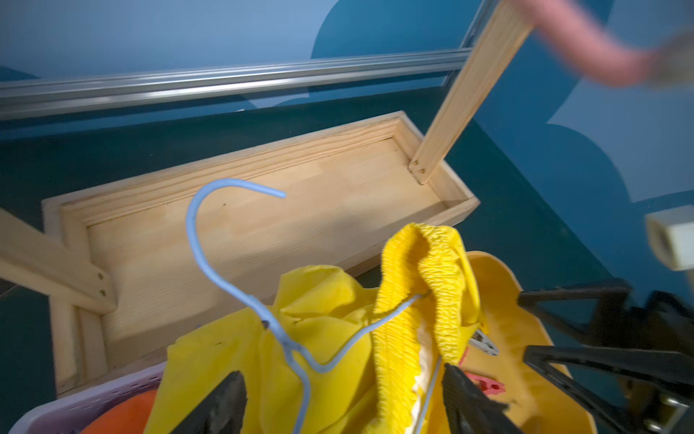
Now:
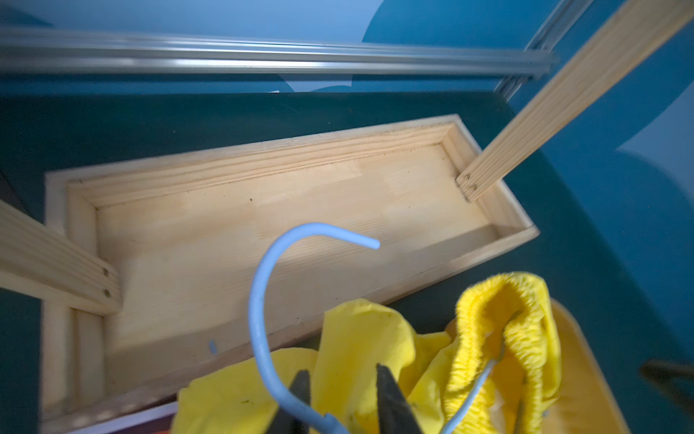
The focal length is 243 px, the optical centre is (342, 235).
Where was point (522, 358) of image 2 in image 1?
[432, 285]
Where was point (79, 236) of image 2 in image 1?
[75, 249]
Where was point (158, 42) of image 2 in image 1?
[131, 80]
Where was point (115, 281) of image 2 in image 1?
[109, 284]
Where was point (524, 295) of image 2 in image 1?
[431, 238]
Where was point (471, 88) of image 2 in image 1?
[418, 86]
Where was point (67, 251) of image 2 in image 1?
[67, 257]
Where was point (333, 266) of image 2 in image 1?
[301, 252]
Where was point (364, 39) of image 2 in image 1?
[313, 56]
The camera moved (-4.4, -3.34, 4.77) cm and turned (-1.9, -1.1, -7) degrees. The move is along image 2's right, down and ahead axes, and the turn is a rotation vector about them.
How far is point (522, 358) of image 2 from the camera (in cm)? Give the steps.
Same point in image 1: (432, 285)
Lens distortion: small, but non-square pixels can throw off triangulation
Depth by eye ≈ 16.0 cm
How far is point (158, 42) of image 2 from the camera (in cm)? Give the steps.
Same point in image 1: (131, 80)
Lens distortion: small, but non-square pixels can throw off triangulation
Depth by eye ≈ 30.2 cm
